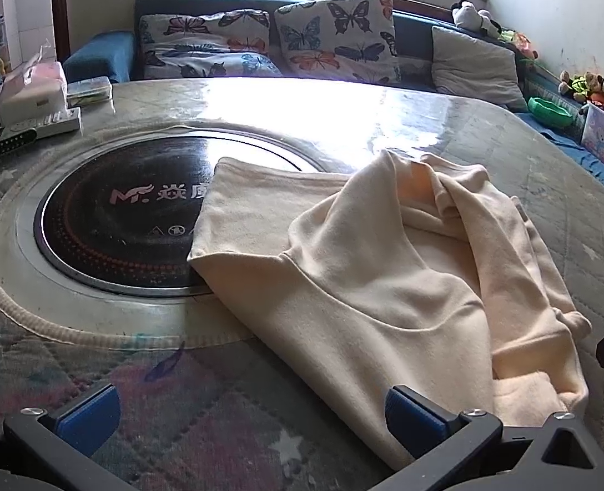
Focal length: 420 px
farther target (the surface at [449, 27], the surface at [391, 286])	surface at [449, 27]
the surface at [577, 306] / the surface at [391, 286] distance (centimeters)	17.2
nearer to lens (the surface at [577, 306] / the surface at [171, 146])	surface at [577, 306]
proximity winner the surface at [406, 356] vs the surface at [157, 18]	surface at [406, 356]
depth at the surface at [243, 439] (centimeters)	16.6
